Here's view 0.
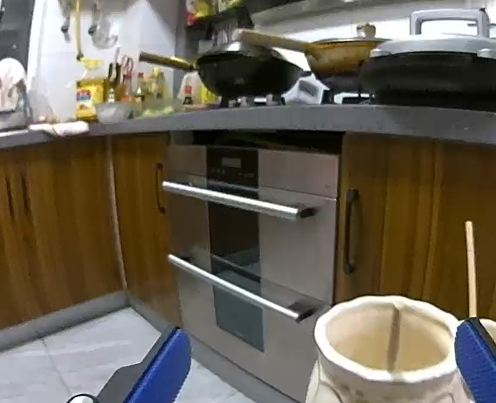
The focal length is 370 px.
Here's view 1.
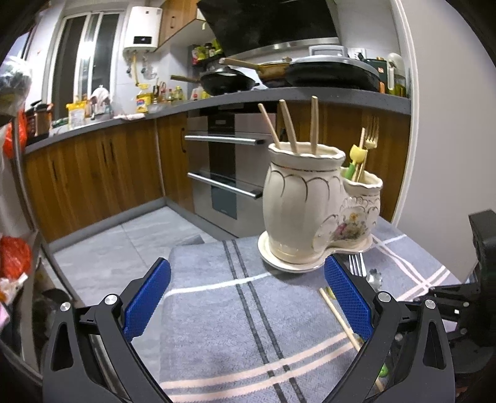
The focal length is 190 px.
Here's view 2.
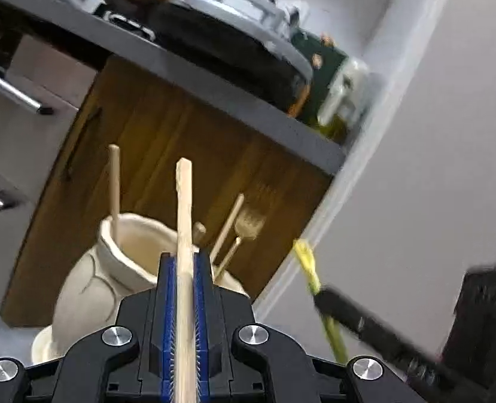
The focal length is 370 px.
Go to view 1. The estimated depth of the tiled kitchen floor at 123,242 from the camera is 1.069 m.
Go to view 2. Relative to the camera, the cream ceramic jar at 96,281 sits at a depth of 0.207 m.
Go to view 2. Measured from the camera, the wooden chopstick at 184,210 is 0.148 m away.
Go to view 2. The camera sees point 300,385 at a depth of 0.068 m.
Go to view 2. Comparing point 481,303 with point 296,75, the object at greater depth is point 296,75.
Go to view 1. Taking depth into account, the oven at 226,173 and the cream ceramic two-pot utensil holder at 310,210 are 0.725 m apart.
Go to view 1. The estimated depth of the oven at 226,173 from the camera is 0.871 m.
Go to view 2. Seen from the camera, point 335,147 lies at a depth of 0.549 m.
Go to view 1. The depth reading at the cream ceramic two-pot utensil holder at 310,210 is 0.180 m.
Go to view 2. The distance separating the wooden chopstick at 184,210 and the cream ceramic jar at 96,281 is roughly 0.099 m.
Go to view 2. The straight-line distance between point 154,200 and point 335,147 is 0.308 m.
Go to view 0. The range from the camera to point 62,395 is 0.958 m.
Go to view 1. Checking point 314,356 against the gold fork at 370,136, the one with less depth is point 314,356.
